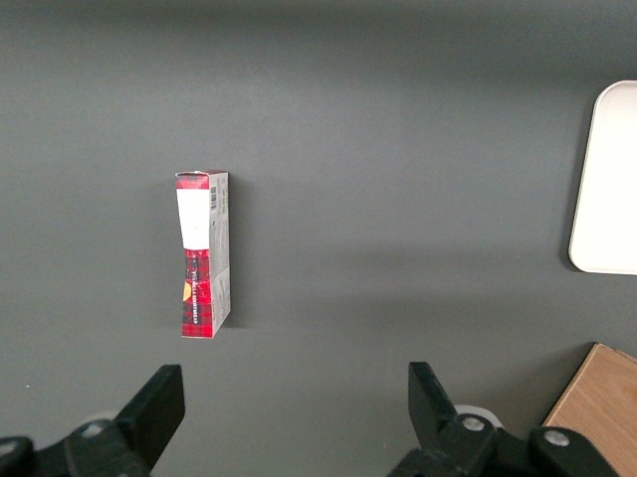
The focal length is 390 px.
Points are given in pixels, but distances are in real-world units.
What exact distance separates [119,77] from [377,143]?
34.9 cm

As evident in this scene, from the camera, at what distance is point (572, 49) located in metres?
0.499

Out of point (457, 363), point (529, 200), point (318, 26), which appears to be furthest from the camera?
point (457, 363)

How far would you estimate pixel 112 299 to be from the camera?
561 millimetres

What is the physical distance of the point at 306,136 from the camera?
51.9 cm

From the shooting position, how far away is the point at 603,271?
0.557 meters

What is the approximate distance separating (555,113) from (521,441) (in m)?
0.540

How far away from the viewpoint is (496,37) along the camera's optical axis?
19.46 inches

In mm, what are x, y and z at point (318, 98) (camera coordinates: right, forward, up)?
(-3, 508, 191)

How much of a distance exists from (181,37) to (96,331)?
1.420ft

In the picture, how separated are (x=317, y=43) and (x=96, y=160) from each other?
1.098 feet

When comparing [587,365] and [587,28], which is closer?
[587,28]

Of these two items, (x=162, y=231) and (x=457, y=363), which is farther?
(x=457, y=363)

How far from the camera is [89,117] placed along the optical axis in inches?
20.08

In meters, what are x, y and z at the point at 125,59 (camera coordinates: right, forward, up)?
(-0.253, 0.496, 0.239)

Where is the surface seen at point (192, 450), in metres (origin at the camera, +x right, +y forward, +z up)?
(-0.206, 0.614, -0.332)

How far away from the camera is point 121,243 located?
54.6 cm

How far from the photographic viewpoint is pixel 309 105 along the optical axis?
1.674 ft

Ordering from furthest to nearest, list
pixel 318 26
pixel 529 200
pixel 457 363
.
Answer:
pixel 457 363
pixel 529 200
pixel 318 26

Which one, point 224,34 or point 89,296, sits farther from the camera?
point 89,296

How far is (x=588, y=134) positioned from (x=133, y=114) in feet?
2.006

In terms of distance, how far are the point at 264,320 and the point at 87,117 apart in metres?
0.367

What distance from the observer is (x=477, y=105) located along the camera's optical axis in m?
0.511
